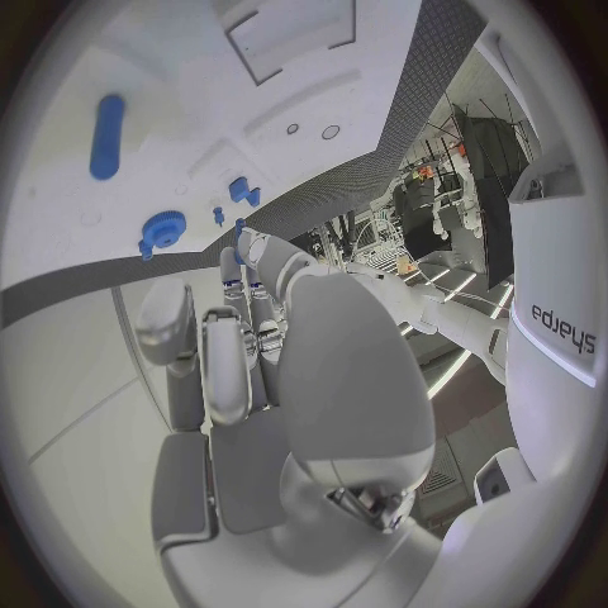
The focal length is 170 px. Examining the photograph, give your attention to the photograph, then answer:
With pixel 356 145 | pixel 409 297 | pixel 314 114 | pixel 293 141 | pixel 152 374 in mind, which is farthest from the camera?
pixel 152 374

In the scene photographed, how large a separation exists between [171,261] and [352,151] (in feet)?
1.25

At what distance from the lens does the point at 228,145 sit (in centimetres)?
12.1

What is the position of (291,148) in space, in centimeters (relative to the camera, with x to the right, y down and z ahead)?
(-0.6, -13.9, 16.1)

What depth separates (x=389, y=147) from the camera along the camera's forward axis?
0.708 ft

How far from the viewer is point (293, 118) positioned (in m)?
0.12

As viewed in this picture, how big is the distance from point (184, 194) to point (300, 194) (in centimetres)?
21.2

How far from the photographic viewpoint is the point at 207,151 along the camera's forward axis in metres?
0.12

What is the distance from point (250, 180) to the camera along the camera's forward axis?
7.41 inches

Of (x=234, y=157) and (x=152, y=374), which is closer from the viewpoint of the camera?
(x=234, y=157)

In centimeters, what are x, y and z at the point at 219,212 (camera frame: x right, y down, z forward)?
(-10.2, -9.6, 19.9)

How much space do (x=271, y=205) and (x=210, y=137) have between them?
200 millimetres

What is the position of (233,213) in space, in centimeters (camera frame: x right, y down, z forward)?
(-10.4, -11.8, 25.3)

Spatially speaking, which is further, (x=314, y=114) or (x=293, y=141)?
(x=293, y=141)

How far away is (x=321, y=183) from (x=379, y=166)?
12.8cm

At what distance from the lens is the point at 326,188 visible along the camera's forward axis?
312mm

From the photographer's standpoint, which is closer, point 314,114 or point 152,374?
point 314,114

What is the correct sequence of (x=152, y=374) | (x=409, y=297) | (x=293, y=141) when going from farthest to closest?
(x=152, y=374), (x=409, y=297), (x=293, y=141)

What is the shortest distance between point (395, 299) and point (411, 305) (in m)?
0.06

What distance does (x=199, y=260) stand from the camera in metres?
0.40

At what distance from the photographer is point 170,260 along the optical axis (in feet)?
0.97

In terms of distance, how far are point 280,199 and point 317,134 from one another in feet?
0.48

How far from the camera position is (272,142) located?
14.1cm
